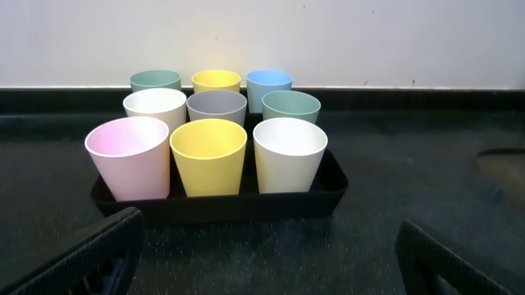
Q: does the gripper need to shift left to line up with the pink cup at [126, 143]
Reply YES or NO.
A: YES
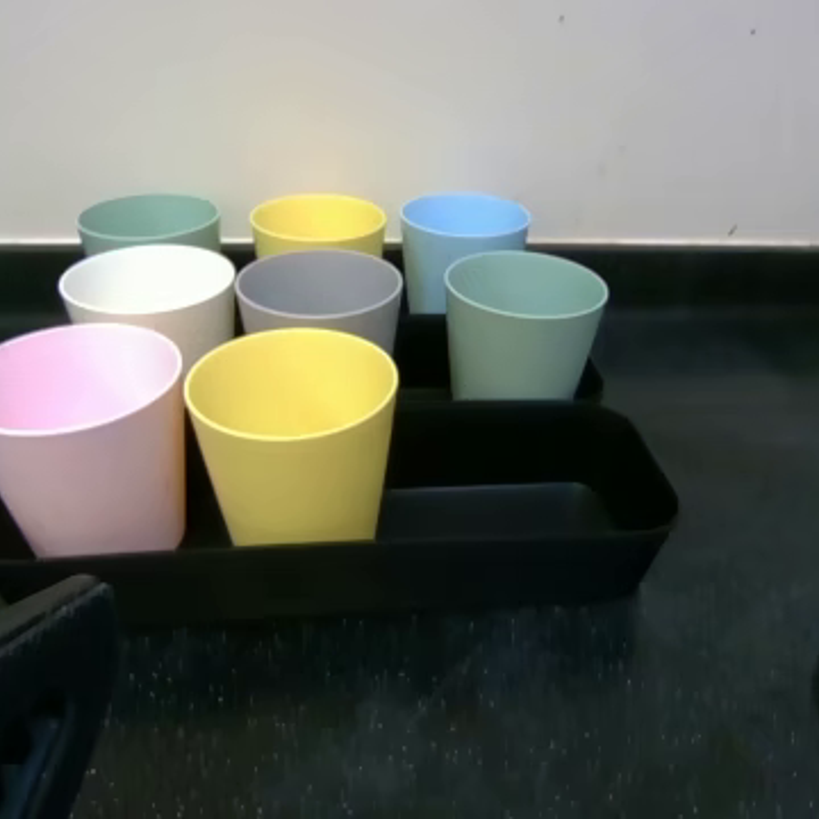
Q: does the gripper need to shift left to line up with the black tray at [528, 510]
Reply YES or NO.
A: NO
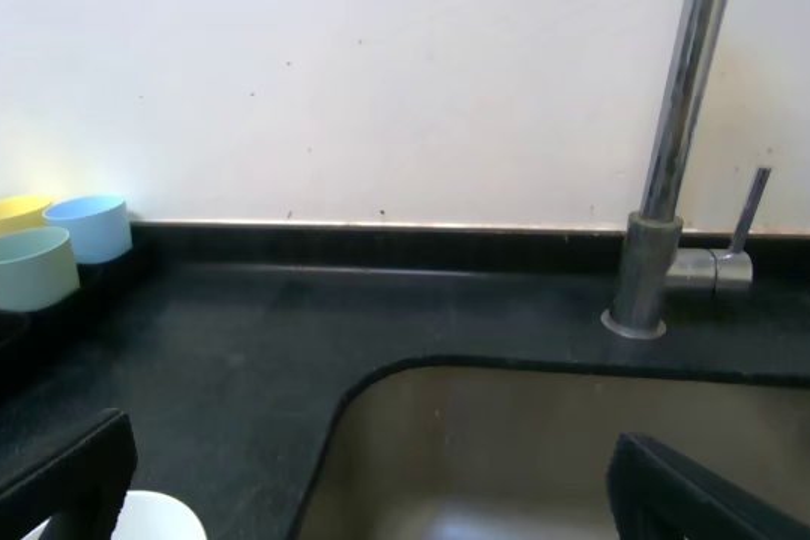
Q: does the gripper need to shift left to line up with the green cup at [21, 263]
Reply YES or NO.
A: YES
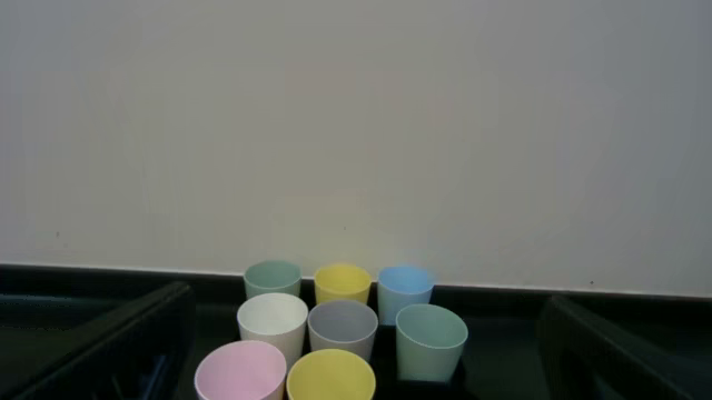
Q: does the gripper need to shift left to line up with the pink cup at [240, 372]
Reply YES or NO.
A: YES
